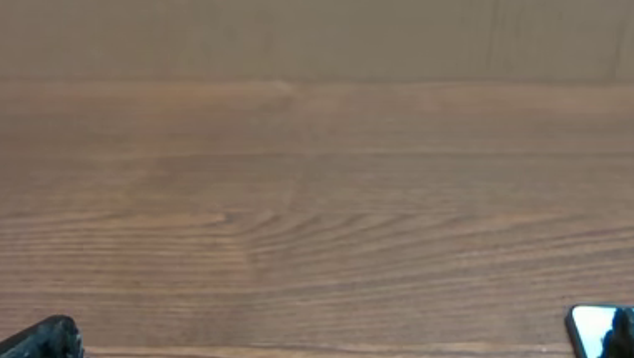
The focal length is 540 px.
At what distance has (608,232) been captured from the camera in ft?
1.225

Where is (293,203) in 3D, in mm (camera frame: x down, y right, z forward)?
(19, -17, 414)

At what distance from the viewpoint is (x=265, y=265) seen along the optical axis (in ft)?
1.173

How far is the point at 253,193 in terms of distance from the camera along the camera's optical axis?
0.426m

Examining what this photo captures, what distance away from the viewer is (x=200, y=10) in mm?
579

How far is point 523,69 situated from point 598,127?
123mm

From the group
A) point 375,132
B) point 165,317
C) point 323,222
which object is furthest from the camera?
point 375,132

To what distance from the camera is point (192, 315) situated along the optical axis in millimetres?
324

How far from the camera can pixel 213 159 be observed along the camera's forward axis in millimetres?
472

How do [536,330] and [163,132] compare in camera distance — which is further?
[163,132]

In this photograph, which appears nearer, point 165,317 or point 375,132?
point 165,317

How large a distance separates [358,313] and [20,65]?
1.692 feet

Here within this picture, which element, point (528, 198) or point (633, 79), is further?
point (633, 79)

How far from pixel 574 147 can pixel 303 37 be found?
301mm

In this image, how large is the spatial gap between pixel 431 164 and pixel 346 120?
107mm

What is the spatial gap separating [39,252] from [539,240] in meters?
0.343

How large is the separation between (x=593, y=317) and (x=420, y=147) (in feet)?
0.724

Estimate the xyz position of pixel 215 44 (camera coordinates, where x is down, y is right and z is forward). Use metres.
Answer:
(-0.149, -0.111, 0.598)

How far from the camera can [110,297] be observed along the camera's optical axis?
0.340 meters

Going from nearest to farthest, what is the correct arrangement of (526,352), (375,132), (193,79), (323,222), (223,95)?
(526,352), (323,222), (375,132), (223,95), (193,79)

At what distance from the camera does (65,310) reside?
0.332 m

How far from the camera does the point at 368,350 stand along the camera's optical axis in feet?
0.977

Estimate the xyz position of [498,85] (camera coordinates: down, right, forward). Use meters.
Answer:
(-0.104, 0.203, 0.588)
